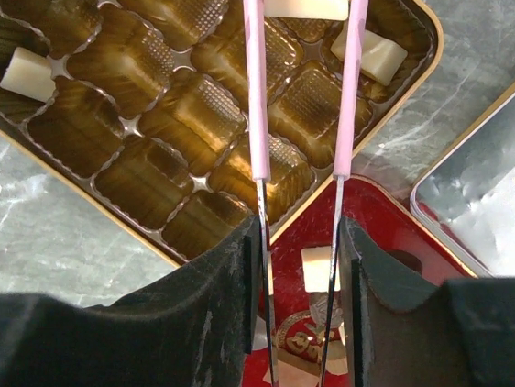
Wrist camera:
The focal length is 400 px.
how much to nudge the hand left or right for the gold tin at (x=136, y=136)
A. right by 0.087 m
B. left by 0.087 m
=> B. left by 0.087 m
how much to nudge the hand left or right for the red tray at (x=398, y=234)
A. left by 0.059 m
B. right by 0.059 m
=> B. right by 0.059 m
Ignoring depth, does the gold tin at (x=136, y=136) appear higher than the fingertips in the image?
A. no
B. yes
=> B. yes
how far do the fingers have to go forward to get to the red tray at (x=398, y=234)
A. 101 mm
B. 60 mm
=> B. 60 mm
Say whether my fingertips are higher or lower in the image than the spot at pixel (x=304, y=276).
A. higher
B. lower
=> A. higher
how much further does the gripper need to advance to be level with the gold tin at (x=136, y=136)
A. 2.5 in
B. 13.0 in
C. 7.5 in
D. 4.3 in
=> A. 2.5 in
